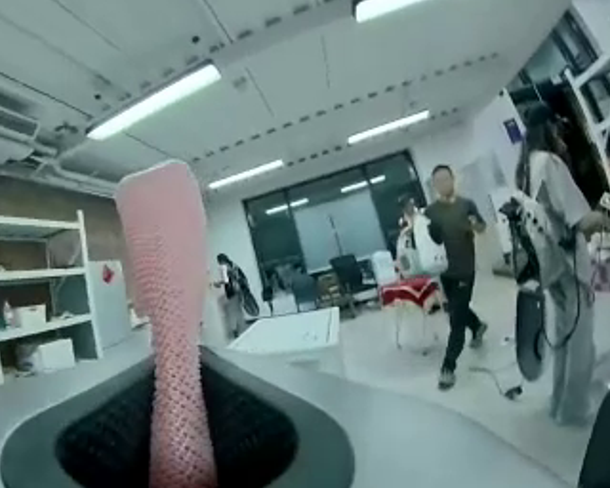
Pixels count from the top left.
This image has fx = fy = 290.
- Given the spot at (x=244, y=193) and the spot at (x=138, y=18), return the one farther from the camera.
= spot at (x=244, y=193)
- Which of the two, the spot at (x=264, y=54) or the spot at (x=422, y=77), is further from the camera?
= spot at (x=422, y=77)
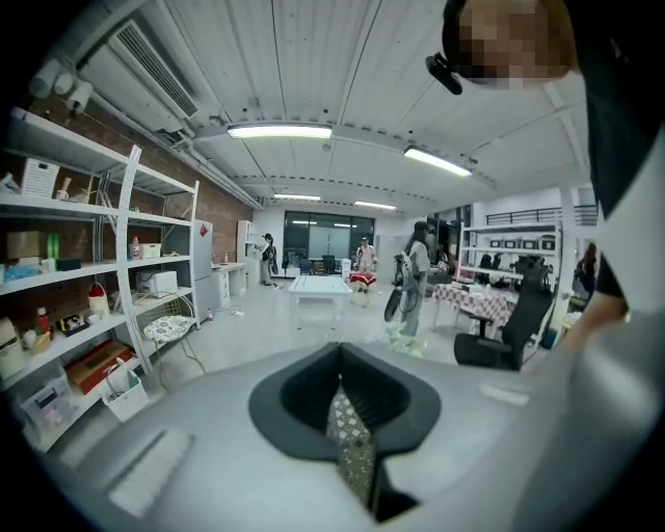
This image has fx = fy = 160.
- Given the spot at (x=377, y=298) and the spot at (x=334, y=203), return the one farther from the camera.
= spot at (x=334, y=203)
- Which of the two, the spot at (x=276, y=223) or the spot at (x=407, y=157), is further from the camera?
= spot at (x=276, y=223)
